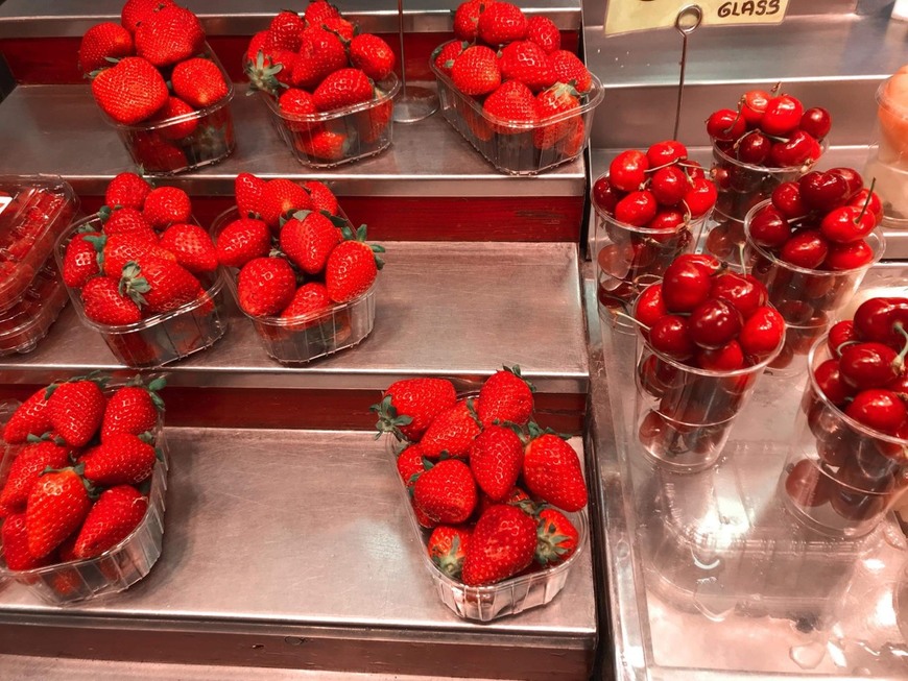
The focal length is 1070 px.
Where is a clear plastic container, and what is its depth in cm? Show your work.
Position in the image: (500, 591)
Endpoints: (410, 523), (552, 598)
Size in pixels = sqrt((552 - 410)^2 + (598 - 523)^2) = 161 px
Actual size: about 9.9 cm
Depth = focal length * actual size / size in pixels = 1070 * 9.9 / 161 = 65.8 cm
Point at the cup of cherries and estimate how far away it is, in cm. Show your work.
Position in the image: (698, 358)
Endpoints: (673, 468), (717, 260)
Size in pixels = sqrt((717 - 673)^2 + (468 - 260)^2) = 213 px
Actual size: about 12.6 cm
Depth = focal length * actual size / size in pixels = 1070 * 12.6 / 213 = 63.3 cm
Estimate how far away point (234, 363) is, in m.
0.78
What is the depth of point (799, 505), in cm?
67.6
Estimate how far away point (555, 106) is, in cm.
78.1
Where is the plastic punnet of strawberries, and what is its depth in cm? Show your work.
Position in the image: (484, 478)
Endpoints: (415, 380), (547, 565)
Size in pixels = sqrt((547 - 415)^2 + (565 - 380)^2) = 227 px
Actual size: about 13.7 cm
Depth = focal length * actual size / size in pixels = 1070 * 13.7 / 227 = 64.6 cm
